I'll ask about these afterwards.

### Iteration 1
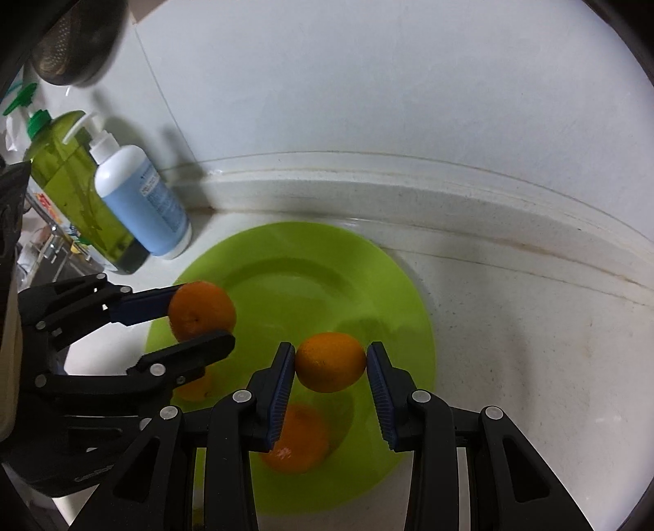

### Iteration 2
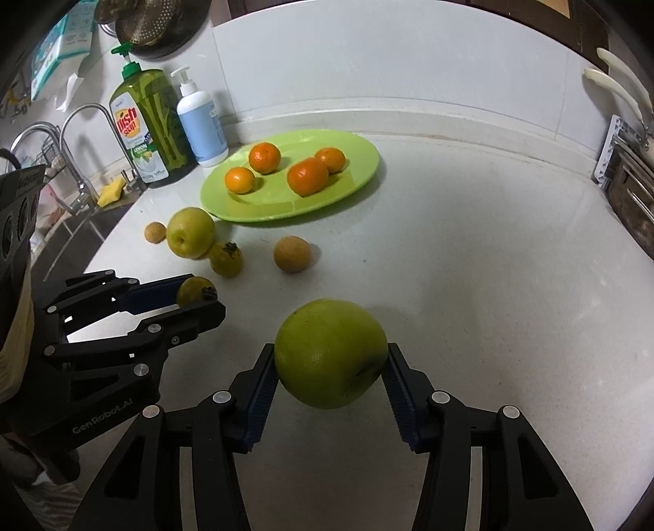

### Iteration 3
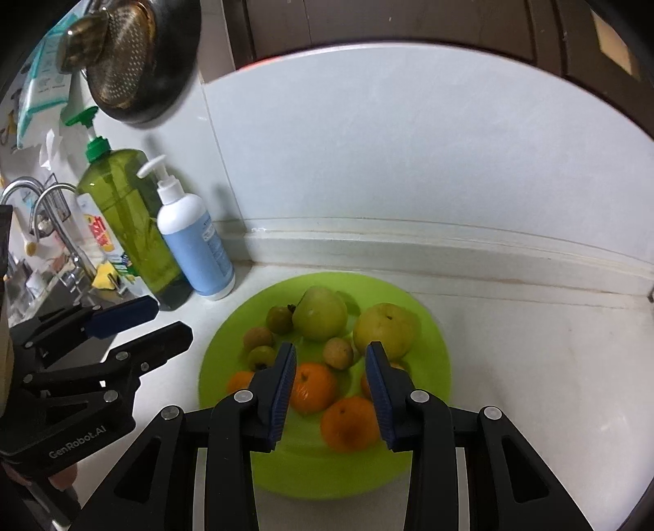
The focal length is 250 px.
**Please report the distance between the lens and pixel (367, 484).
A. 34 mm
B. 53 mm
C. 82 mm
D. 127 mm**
D

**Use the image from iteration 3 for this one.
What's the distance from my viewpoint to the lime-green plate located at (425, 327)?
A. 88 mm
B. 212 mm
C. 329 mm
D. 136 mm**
B

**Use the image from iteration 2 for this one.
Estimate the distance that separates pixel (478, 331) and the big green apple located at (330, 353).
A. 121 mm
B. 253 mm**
A

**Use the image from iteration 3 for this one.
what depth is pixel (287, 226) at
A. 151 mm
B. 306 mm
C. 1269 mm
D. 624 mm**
B

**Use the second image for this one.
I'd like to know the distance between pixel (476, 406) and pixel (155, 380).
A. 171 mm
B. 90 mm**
A

